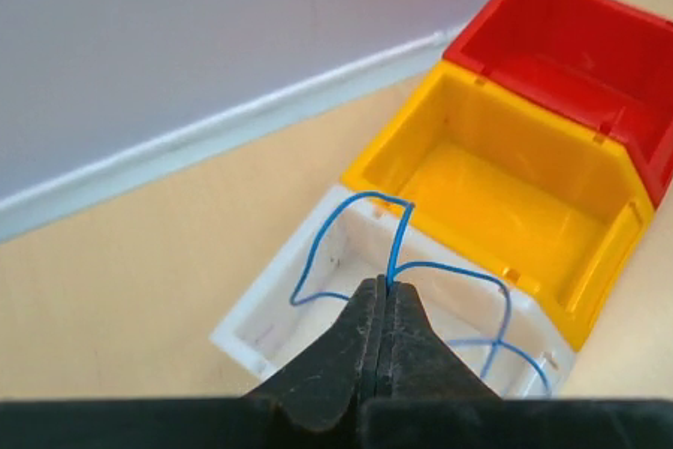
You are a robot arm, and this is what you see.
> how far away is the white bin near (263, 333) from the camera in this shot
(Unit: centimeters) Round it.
36
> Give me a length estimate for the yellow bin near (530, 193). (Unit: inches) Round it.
7
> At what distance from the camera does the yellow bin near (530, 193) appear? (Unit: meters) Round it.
0.45
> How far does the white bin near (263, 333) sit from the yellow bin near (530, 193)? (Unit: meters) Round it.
0.22
